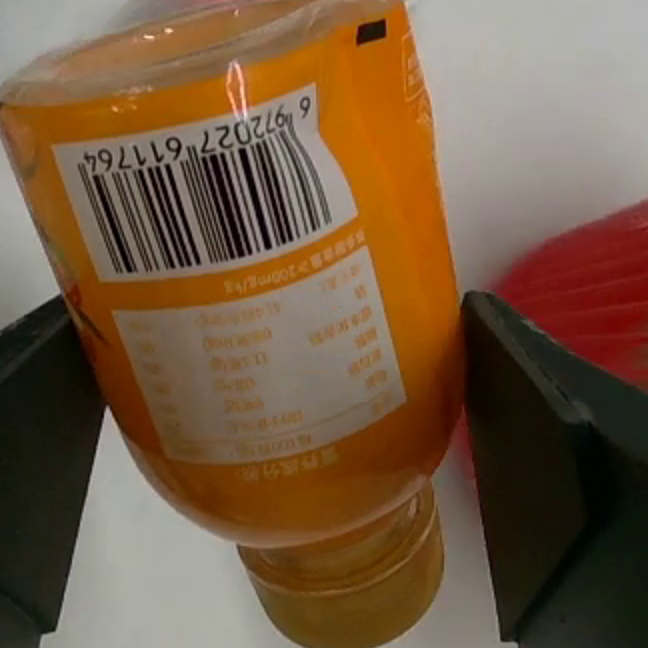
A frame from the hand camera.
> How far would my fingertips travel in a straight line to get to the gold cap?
0.051 m.
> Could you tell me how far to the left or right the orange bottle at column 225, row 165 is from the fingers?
Left 0.005 m.
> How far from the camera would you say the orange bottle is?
0.091 m.
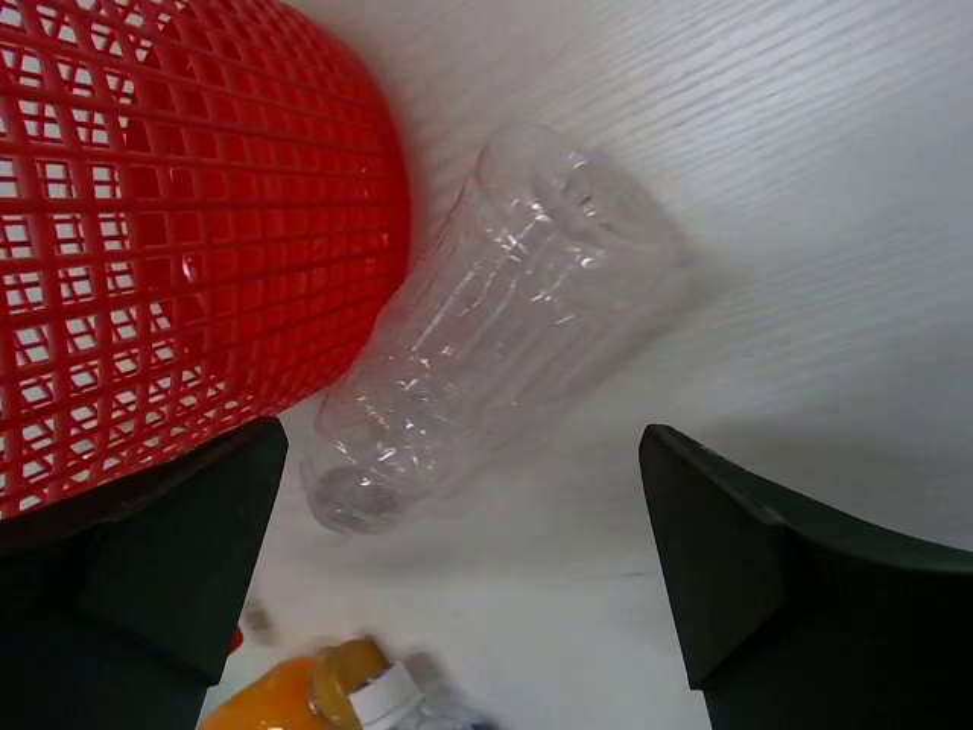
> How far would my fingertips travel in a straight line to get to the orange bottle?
0.254 m.
